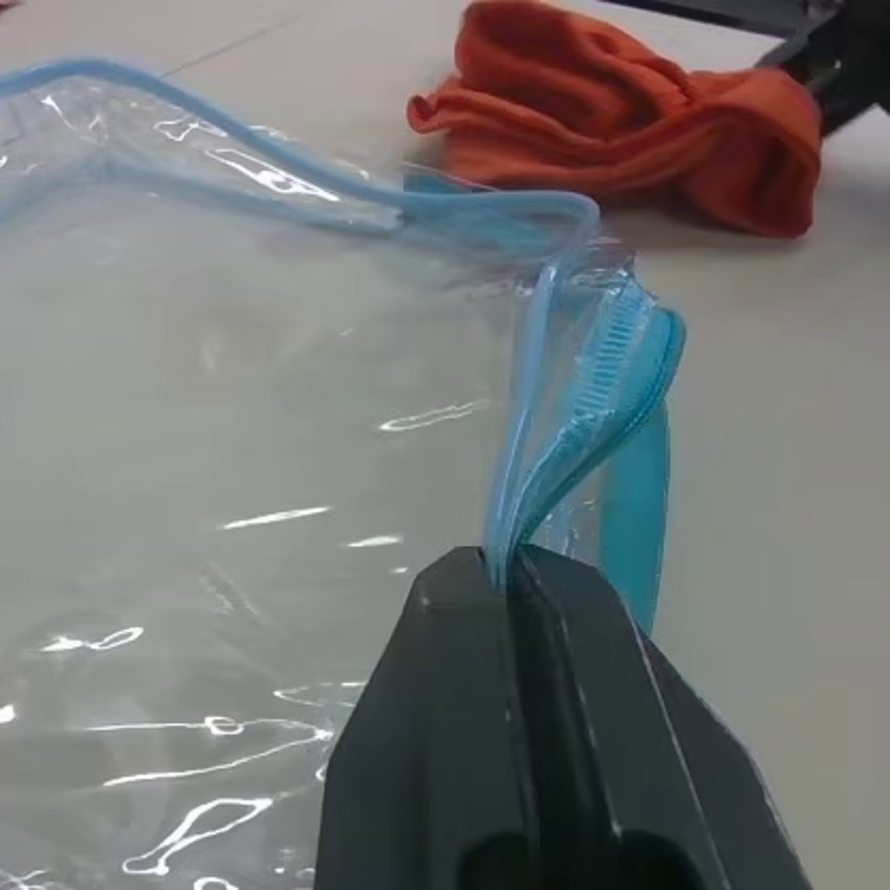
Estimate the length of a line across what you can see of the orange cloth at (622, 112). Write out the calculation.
Physical size ≈ 14.6 cm
Opposite edges: (445, 81), (819, 148)
Size in pixels = √((819 - 445)² + (148 - 81)²) = 380 px
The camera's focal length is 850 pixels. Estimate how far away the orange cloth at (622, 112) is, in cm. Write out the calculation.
Distance from the camera = focal length × physical size / size in pixels = 850 × 14.6 / 380 = 32.7 cm
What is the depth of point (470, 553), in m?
0.087
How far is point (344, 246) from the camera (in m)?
0.255
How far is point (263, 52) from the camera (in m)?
0.424
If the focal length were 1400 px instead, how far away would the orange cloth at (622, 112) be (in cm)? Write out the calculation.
Distance from the camera = focal length × physical size / size in pixels = 1400 × 14.6 / 380 = 53.8 cm
